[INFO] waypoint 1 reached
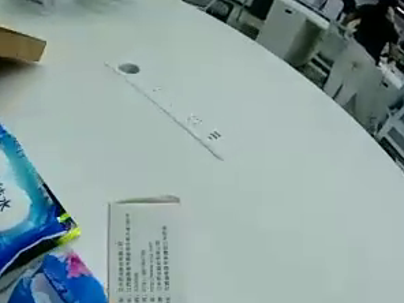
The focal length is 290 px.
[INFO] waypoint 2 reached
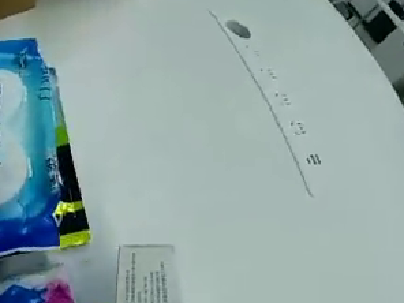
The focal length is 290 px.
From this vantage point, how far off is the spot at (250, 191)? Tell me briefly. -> The depth of the spot at (250, 191) is 26.4 centimeters.
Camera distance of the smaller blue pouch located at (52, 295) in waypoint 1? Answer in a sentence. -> The scene depth at the smaller blue pouch located at (52, 295) in waypoint 1 is 16.4 centimeters.
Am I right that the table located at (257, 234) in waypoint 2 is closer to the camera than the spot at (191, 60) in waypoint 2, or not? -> yes
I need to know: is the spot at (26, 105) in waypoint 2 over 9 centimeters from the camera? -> yes
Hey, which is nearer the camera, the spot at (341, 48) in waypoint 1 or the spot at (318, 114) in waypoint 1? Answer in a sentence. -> Between the spot at (341, 48) in waypoint 1 and the spot at (318, 114) in waypoint 1, the lens is nearest to the spot at (318, 114) in waypoint 1.
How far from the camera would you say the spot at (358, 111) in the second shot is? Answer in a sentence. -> From the lens, the spot at (358, 111) in the second shot is about 46.8 centimeters away.
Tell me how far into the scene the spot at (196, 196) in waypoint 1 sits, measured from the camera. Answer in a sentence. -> Along the camera's viewing axis, the spot at (196, 196) in waypoint 1 is 36.2 centimeters out.
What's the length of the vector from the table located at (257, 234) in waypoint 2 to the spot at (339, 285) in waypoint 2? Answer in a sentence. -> The real-world distance between the table located at (257, 234) in waypoint 2 and the spot at (339, 285) in waypoint 2 is approximately 12.8 centimeters.
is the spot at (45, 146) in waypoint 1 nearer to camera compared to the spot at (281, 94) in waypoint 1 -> yes
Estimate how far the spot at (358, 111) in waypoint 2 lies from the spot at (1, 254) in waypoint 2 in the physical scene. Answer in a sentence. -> The direct distance between the spot at (1, 254) in waypoint 2 and the spot at (358, 111) in waypoint 2 works out to 54.2 centimeters.
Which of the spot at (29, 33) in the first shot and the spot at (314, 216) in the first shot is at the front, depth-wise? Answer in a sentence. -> Between the spot at (29, 33) in the first shot and the spot at (314, 216) in the first shot, the one closer to the camera is the spot at (314, 216) in the first shot.
